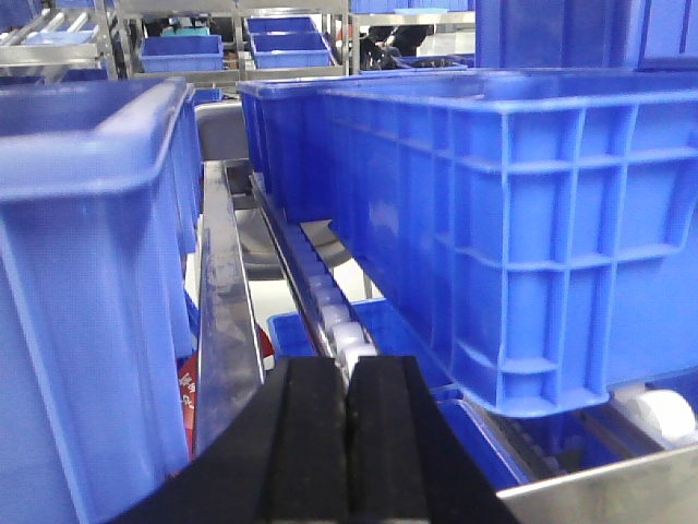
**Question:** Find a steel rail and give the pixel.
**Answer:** x=224, y=317

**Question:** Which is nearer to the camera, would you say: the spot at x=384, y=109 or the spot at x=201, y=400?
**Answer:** The spot at x=201, y=400, I think.

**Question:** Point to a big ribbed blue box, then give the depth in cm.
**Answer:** x=524, y=228, 26.3 cm

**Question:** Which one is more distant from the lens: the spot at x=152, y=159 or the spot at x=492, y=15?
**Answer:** The spot at x=492, y=15 is deeper.

